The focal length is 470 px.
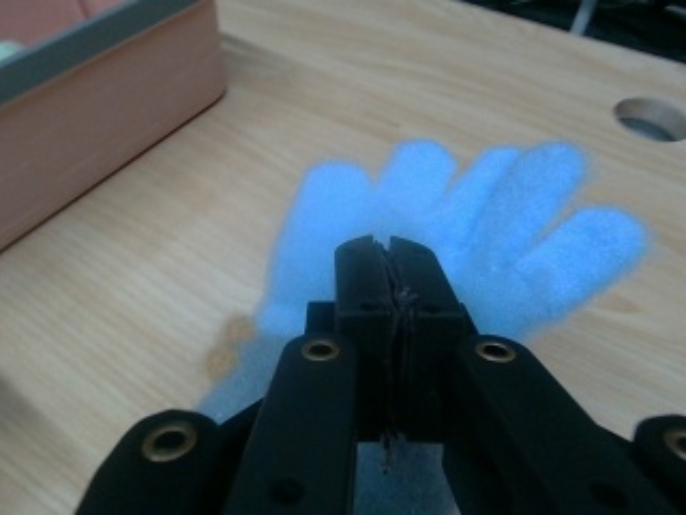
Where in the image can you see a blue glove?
[459,215]

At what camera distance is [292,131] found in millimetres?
310

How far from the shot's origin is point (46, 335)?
0.712 feet

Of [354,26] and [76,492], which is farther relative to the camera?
[354,26]

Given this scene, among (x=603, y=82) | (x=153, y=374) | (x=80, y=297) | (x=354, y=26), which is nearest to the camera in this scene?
(x=153, y=374)

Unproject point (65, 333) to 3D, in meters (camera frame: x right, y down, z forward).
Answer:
(-0.132, 0.036, 0.218)

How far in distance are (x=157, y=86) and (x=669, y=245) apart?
304 mm

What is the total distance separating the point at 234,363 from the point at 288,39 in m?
0.287

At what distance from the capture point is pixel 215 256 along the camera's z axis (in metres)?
0.247

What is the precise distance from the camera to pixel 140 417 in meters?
0.195

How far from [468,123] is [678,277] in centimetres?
15.4

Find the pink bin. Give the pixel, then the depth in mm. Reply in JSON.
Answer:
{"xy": [41, 162], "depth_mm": 237}

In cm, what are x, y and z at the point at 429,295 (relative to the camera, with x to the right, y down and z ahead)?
(1.5, 0.7, 8.2)

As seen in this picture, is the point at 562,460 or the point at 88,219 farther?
the point at 88,219

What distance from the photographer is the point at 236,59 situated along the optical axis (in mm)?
365

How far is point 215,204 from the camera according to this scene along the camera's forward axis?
0.269 metres

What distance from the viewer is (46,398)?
0.653 ft

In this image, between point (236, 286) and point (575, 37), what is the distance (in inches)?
13.92

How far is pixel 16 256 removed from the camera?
0.804 feet
